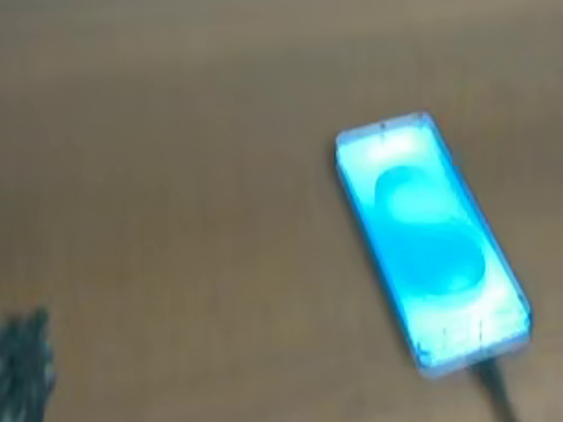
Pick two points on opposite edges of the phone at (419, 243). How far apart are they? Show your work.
Physical span ≈ 7.6 cm
Edges: (377, 262), (482, 217)
Span in the image = √((482 − 377)² + (262 − 217)²) = 114 px
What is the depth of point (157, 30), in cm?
47.2
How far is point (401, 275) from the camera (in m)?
0.36
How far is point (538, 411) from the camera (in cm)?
33.4
